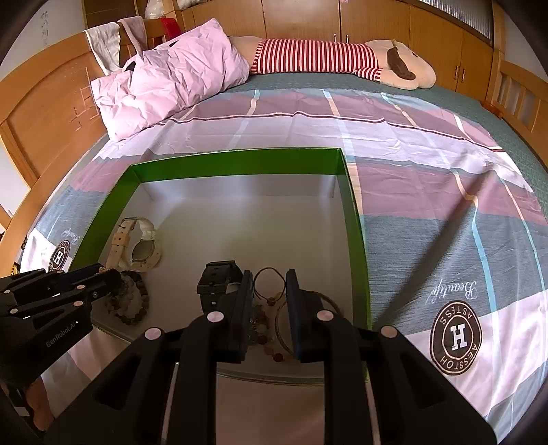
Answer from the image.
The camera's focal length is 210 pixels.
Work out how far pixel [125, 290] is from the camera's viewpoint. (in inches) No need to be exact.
Approx. 8in.
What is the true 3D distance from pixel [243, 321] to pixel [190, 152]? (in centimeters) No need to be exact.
Approx. 37cm.
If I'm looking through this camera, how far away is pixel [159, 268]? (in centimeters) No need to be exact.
Approx. 22cm.
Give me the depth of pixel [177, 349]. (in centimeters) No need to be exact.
Approx. 6cm.
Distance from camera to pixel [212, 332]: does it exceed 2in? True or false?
True.
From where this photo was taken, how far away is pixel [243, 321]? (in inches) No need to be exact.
Approx. 3in.
